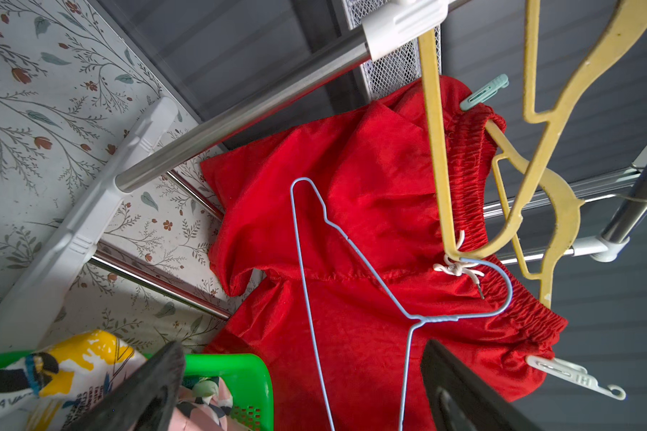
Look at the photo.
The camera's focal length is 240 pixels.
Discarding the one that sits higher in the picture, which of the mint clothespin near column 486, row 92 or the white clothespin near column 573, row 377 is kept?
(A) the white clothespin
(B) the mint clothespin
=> (A)
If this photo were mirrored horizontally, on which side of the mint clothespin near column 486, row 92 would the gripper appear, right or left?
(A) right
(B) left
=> (A)
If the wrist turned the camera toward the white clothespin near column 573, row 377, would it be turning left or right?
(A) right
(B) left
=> (A)
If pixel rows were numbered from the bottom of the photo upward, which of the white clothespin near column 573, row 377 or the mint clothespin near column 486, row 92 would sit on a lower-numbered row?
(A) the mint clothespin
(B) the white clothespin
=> (B)
